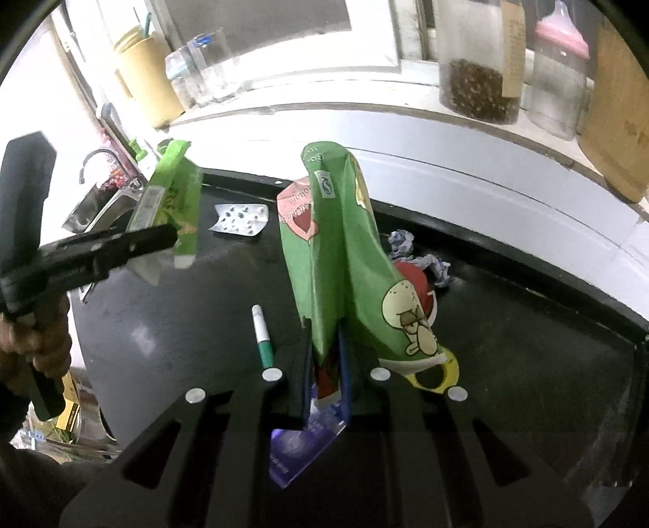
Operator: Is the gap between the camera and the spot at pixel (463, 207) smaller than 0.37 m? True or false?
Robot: True
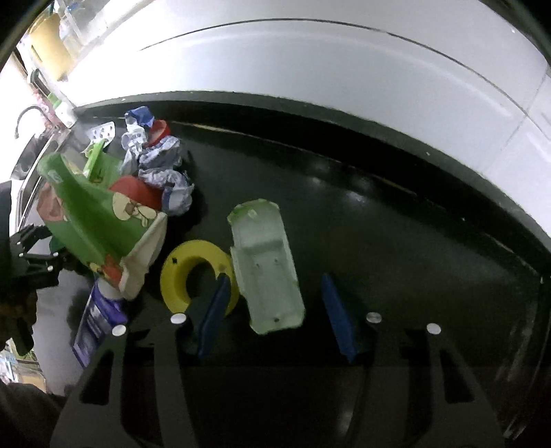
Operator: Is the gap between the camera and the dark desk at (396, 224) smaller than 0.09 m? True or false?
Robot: False
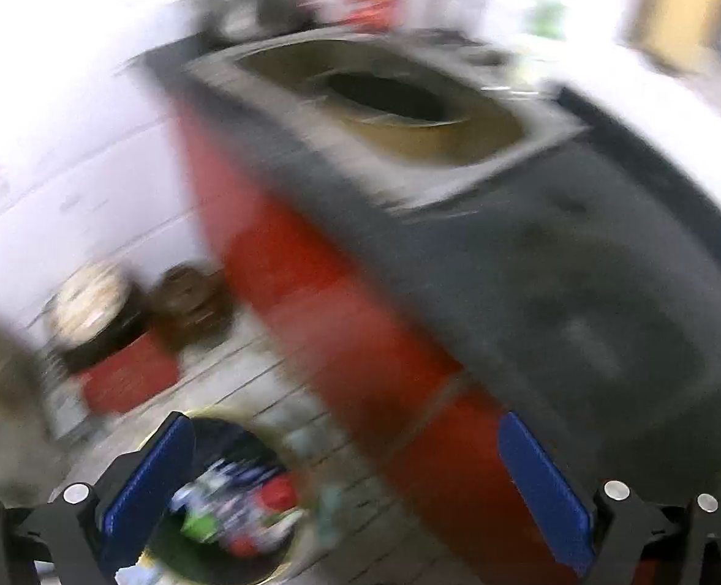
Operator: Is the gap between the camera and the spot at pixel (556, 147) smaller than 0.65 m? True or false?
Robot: True
